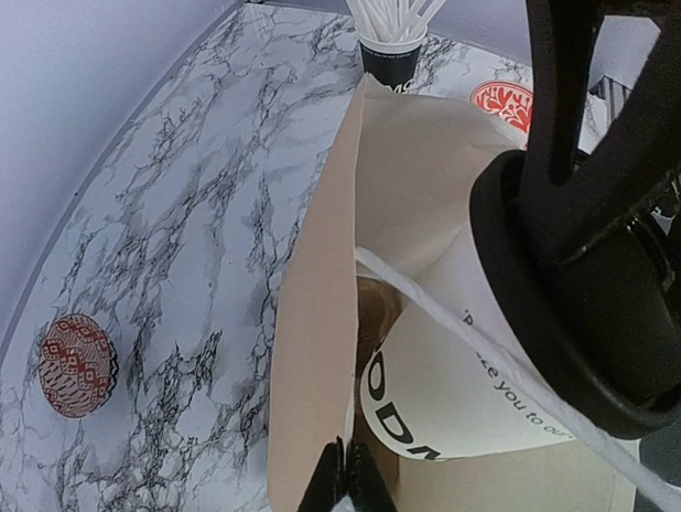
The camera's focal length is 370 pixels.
Input: How far is point (147, 123) from where the picture was taken?
A) 110.9 cm
B) 51.0 cm
C) 241.3 cm
Output: B
Input: please estimate depth for point (399, 75)
A) 43.9 cm
B) 87.7 cm
Output: A
Input: depth from camera for point (463, 55)
A) 51.8 cm
B) 75.5 cm
C) 110.0 cm
D) 160.4 cm
Output: A
Input: Depth of point (200, 74) from the viewer?
A) 53.9 cm
B) 28.9 cm
C) 8.3 cm
D) 15.5 cm
Output: A
Input: Determine whether point (161, 468) or point (117, 12) is closer to the camera.
A) point (117, 12)
B) point (161, 468)
Output: B
